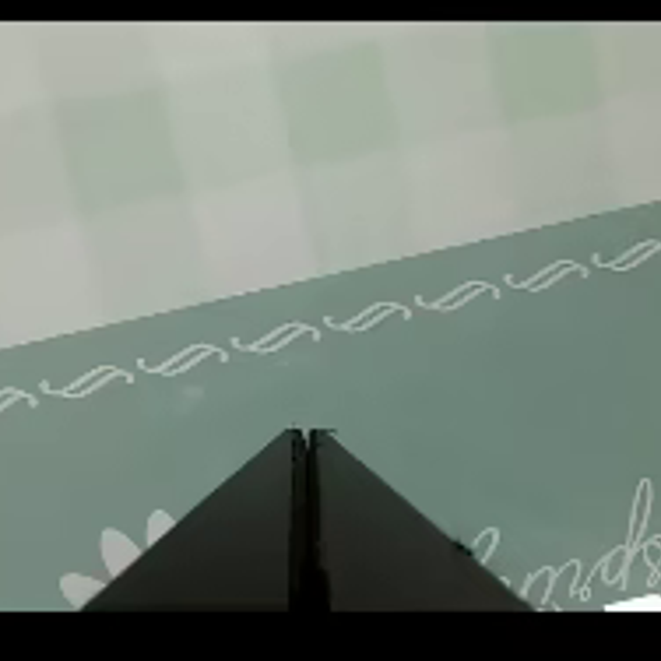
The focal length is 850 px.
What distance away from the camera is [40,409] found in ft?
1.000

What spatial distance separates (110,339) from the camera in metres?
0.305

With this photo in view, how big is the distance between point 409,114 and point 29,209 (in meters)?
0.141

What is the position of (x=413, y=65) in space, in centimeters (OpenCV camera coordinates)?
(3.0, -9.7, 30.9)

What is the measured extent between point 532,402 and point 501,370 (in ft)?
0.060

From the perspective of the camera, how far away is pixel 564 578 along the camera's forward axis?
1.115 ft

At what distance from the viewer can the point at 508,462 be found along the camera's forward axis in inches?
13.03

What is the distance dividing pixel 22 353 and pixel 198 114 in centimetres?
10.6

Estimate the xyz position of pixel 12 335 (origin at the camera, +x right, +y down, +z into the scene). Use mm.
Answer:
(-114, 2, 300)

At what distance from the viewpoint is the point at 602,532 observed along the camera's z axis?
0.340 meters

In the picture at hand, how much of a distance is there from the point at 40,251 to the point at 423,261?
13.9 centimetres

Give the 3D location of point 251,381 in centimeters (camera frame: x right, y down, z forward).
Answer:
(-2.9, 1.9, 31.4)

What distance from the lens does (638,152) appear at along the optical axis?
324mm

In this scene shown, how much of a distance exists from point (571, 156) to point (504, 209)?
0.032m

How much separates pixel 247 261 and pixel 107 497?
102 millimetres

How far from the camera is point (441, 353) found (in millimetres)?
322

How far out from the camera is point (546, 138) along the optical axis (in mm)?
319

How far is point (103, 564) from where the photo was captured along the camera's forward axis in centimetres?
31.5
